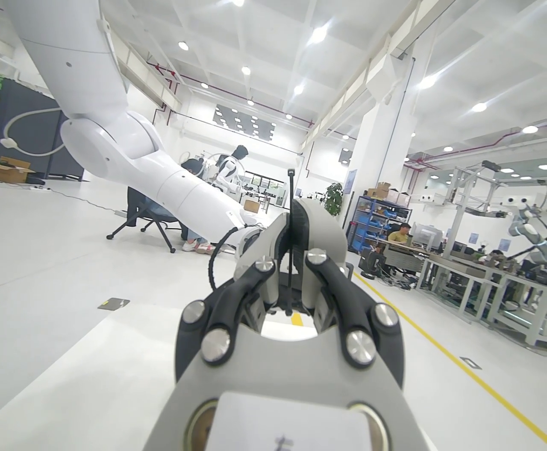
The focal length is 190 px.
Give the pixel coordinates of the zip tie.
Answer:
(291,188)

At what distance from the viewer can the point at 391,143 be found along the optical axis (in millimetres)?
5054

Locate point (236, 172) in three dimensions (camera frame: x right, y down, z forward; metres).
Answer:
(-0.814, -0.590, 2.885)

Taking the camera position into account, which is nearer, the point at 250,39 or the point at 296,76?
the point at 250,39

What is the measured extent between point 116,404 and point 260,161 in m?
7.337

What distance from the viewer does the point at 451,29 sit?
3.666 metres

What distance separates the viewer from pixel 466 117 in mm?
5096

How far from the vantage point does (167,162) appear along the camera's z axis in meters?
0.355

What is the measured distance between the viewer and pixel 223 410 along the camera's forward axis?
0.047 metres

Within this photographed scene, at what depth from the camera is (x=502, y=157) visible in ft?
17.076

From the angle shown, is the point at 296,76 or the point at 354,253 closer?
the point at 354,253

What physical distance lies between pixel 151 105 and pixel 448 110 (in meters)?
9.350

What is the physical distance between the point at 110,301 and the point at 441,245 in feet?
16.223

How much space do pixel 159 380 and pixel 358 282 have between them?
10.533ft

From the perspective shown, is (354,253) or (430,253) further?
(354,253)

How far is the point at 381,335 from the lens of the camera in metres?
0.068

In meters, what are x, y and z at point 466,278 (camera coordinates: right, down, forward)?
(2.984, 1.133, 3.215)

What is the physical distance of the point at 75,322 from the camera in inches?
41.81
